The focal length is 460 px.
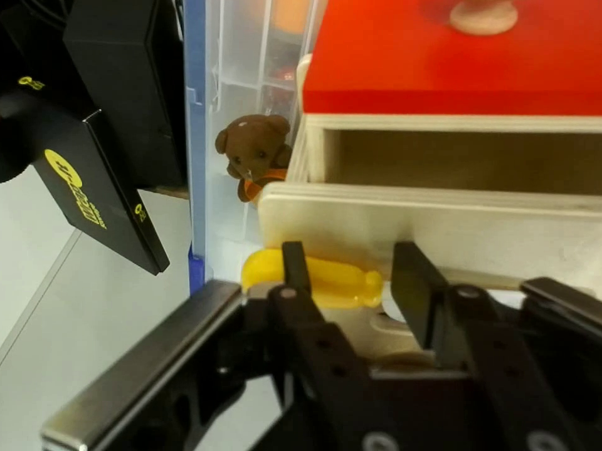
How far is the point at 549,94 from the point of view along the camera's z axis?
0.132 m

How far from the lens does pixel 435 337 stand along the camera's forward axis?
11.3 cm

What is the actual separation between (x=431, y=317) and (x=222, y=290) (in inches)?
2.13

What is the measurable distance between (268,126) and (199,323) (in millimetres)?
167

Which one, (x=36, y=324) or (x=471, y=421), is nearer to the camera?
(x=471, y=421)

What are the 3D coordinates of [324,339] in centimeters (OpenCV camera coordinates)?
(0.5, 2.4, 9.8)

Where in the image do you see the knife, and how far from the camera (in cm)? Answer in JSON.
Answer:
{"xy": [342, 283], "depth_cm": 16.1}

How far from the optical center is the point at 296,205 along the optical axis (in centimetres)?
15.6

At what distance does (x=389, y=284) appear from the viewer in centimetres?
16.8

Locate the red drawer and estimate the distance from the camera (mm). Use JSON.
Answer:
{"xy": [486, 75], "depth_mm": 139}

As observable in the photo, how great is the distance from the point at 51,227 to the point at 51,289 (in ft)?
0.521

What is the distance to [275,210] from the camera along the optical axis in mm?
159

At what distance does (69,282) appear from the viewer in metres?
1.143

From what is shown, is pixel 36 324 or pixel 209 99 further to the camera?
pixel 36 324

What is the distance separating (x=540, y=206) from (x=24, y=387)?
114.5 centimetres

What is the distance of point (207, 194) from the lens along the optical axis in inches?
13.37

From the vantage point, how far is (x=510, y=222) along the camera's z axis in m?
0.147

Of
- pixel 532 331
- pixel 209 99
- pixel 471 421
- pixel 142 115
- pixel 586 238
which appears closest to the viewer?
pixel 471 421

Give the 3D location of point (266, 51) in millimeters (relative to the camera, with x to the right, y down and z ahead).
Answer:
(-19, -93, 244)
